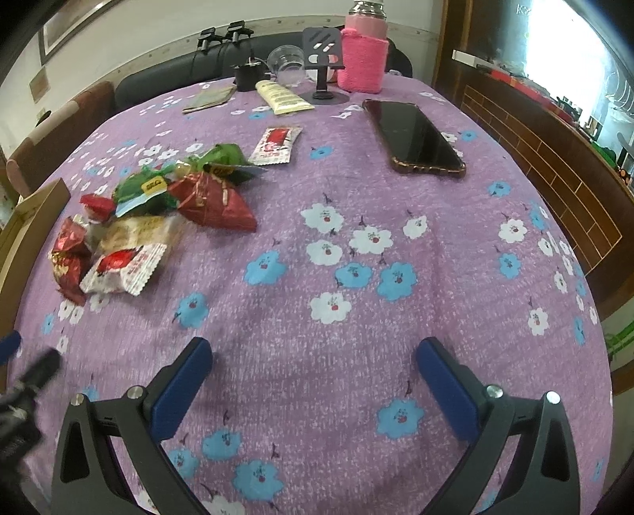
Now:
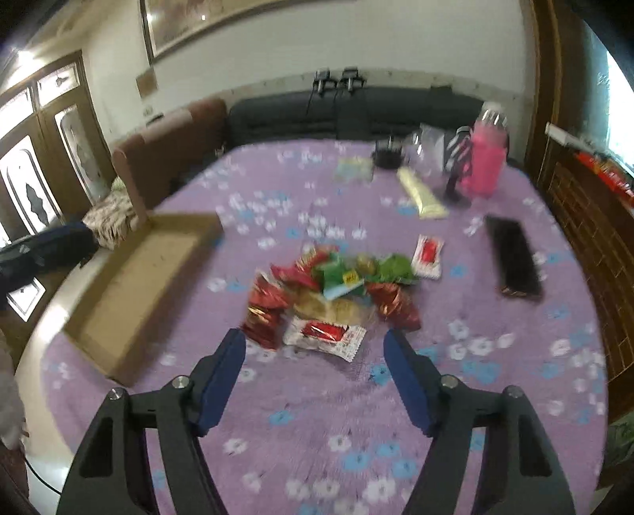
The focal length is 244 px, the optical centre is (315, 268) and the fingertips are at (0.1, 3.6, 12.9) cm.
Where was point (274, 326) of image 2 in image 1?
[79, 273]
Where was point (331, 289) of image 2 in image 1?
[125, 204]
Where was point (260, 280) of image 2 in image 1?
[67, 223]
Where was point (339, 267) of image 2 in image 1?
[145, 179]
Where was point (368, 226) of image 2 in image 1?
[207, 137]
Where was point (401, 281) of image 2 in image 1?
[216, 169]
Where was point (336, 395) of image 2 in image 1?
[136, 354]
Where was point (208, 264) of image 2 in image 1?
[51, 234]
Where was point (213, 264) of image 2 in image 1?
[55, 232]
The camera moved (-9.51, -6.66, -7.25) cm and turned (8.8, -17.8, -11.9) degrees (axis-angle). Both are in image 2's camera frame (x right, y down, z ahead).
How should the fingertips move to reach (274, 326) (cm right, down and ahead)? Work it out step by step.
Same point in image 1: (79, 273)
Lens distortion: too large to triangulate
Depth by eye ~ 24.1 cm
Right of the camera ~ -4.2 cm
Down from the camera ~ 5.9 cm
From the fingertips = (right, down, depth) - fingertips = (-4.2, 5.9, 24.1) - (0.1, 3.6, 12.9) = (-4.3, 2.3, 11.2) cm
Between the fingers? no
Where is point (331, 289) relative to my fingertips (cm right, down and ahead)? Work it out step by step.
Same point in image 1: (125, 204)
Lens distortion: too large to triangulate
Depth by eye ~ 24.7 cm
Right of the camera = (x - centre x) * depth / focal length = (331 - 315) * 24.7 / 244 = 1.6 cm
Down from the camera = (y - centre y) * depth / focal length = (289 - 268) * 24.7 / 244 = 2.1 cm
From the fingertips = (right, down, depth) - fingertips = (1.6, 2.1, 24.7) - (0.1, 3.6, 12.9) = (1.5, -1.5, 11.8) cm
Between the fingers? no
